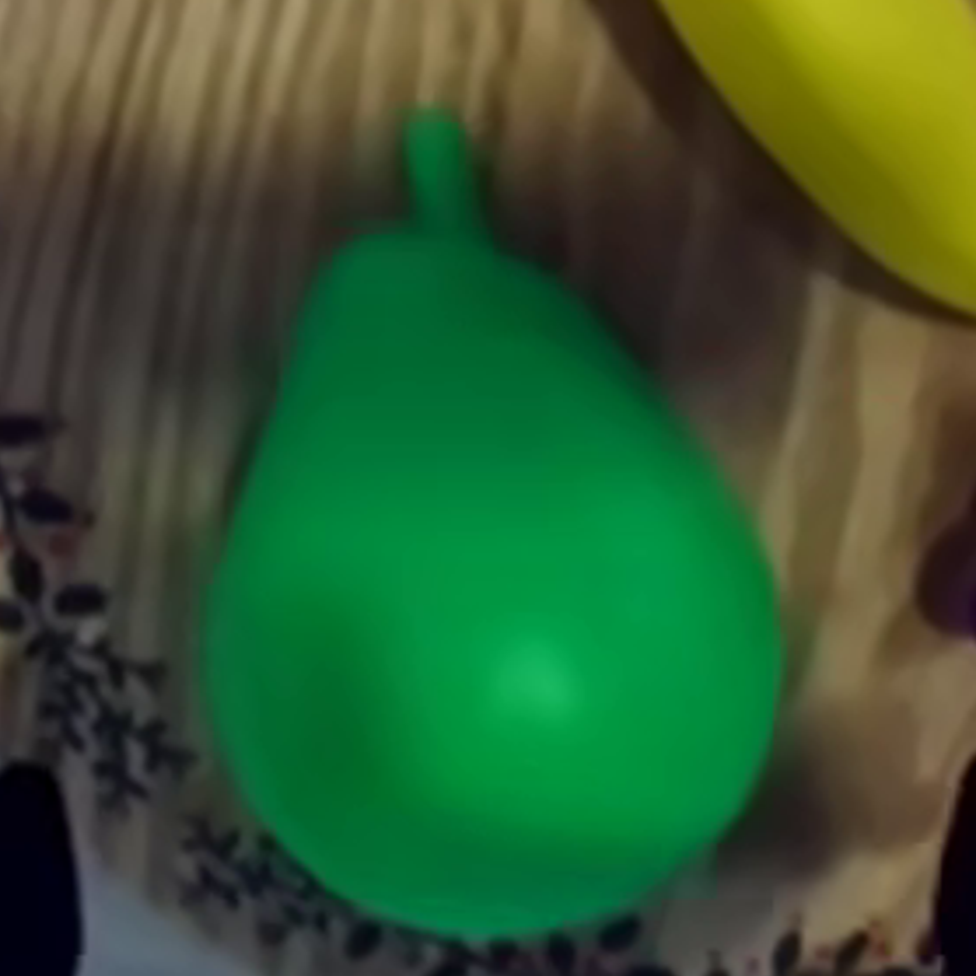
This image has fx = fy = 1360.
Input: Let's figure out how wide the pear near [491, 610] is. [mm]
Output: 66
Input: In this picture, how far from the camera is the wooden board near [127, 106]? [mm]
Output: 169
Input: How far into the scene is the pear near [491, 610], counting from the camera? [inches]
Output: 5.4
